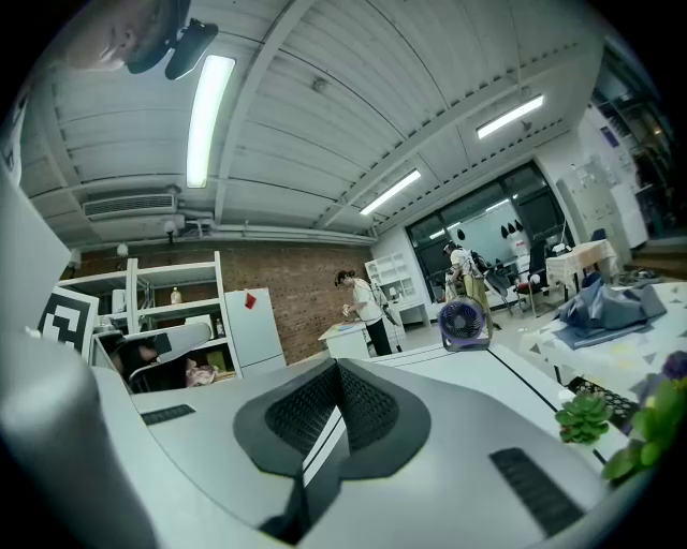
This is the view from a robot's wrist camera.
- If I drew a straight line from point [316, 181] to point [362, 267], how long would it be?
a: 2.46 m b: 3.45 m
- a
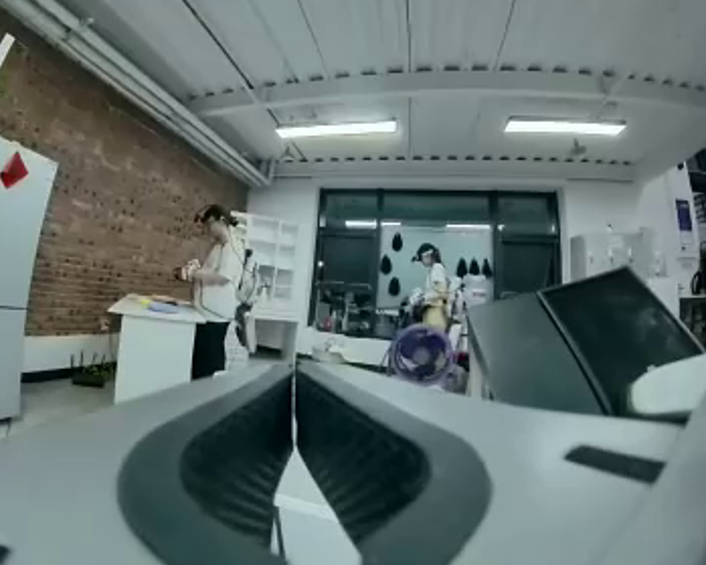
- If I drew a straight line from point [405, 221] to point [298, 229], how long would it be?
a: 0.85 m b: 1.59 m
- b
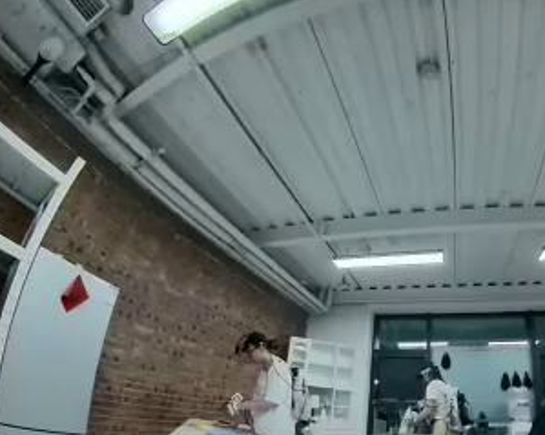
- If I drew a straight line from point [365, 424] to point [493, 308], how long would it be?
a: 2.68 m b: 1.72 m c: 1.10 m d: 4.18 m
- a
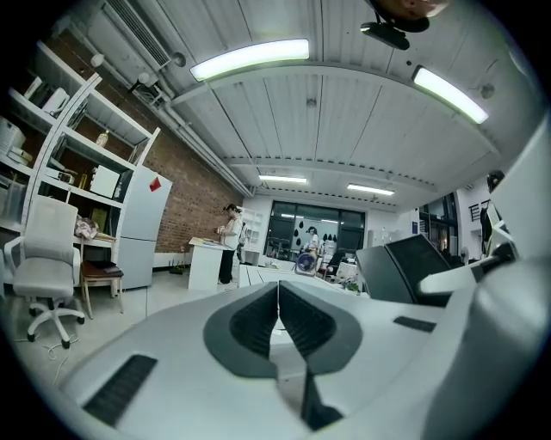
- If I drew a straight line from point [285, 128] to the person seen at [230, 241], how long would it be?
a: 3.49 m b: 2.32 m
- b
